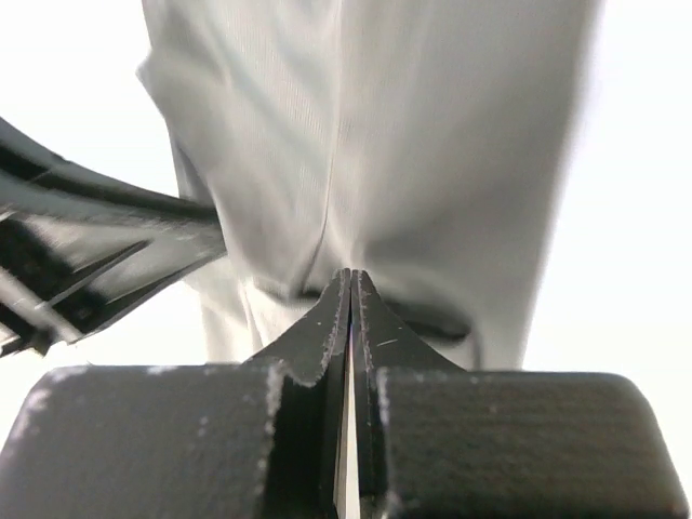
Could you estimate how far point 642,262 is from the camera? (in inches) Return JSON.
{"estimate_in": 5.0}
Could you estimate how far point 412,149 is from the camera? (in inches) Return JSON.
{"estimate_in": 6.7}
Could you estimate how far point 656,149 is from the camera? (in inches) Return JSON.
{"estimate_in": 4.6}
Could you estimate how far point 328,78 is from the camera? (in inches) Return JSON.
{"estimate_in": 7.1}
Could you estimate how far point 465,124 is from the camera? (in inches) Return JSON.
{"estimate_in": 6.2}
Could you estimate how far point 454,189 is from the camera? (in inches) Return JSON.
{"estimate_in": 6.7}
